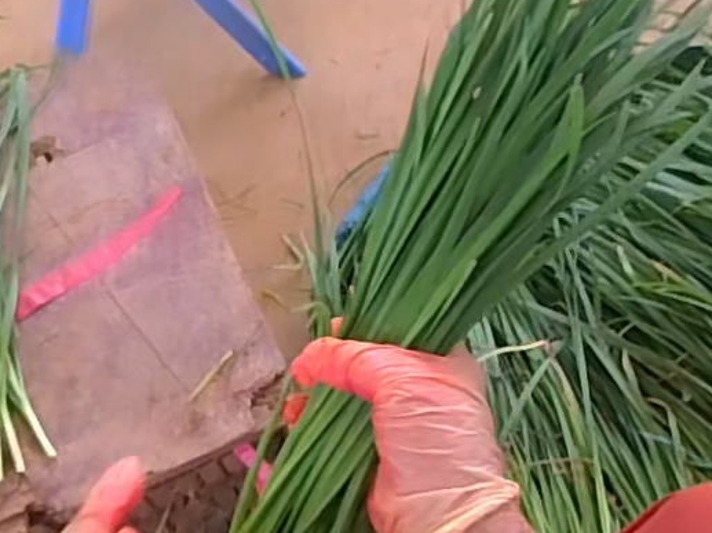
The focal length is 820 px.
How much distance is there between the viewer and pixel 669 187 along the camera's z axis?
2.810 ft

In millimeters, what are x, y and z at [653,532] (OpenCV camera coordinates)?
(150, 134, 401)

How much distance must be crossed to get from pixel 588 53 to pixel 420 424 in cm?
21.0

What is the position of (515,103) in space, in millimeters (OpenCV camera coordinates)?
(81, -81, 418)

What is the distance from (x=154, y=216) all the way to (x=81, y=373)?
13.7cm

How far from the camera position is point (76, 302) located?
60.6 cm

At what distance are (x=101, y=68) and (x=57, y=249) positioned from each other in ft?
0.64

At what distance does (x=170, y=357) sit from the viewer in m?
0.58

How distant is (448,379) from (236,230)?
25.49 inches

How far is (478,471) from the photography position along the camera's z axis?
0.35 meters

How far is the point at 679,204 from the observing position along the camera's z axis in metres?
0.84

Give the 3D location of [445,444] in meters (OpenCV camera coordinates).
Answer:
(0.040, 0.079, 0.357)

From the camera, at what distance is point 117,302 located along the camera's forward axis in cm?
60.6

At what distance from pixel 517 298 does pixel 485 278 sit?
44.2 centimetres

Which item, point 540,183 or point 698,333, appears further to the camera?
point 698,333

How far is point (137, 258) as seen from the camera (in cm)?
62.6

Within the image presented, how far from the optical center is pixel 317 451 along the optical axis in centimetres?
39.6

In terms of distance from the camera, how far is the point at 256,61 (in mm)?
1140

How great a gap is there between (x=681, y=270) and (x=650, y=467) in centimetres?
20.3
